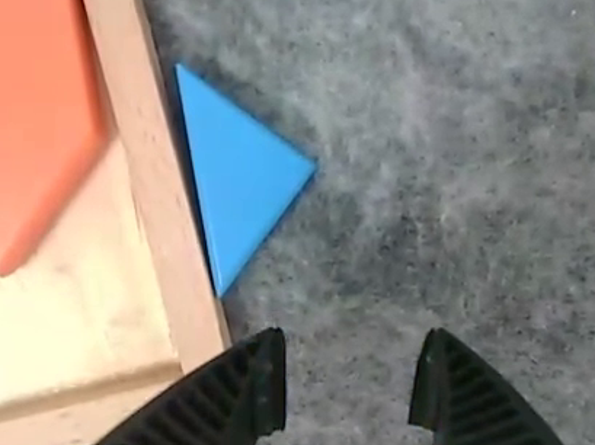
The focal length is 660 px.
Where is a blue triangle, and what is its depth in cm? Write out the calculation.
Pixel: (236, 175)
Opposite edges: (196, 181), (312, 160)
Apparent size = sqrt((312 - 196)^2 + (181 - 160)^2) = 118 px
Actual size: about 2.5 cm
Depth = focal length * actual size / apparent size = 660 * 2.5 / 118 = 14.0 cm
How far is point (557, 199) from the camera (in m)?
0.147
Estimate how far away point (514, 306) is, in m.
0.149
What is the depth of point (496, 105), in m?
0.144
